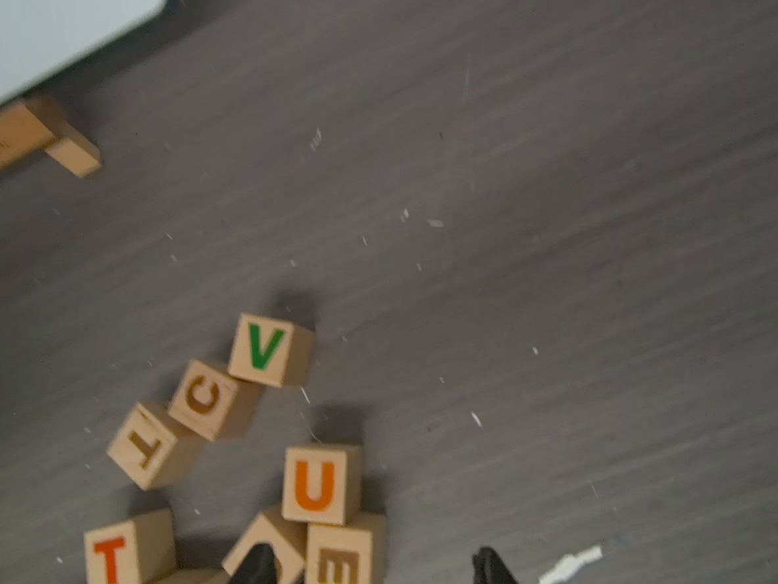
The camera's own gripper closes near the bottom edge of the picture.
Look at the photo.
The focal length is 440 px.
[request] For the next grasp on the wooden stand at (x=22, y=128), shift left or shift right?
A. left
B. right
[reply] A.
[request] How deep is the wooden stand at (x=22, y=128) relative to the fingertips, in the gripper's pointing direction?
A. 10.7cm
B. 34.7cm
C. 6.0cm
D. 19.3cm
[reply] D.
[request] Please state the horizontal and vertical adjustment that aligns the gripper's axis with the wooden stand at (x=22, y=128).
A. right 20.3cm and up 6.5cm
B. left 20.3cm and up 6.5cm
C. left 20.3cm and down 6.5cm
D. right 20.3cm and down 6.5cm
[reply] B.
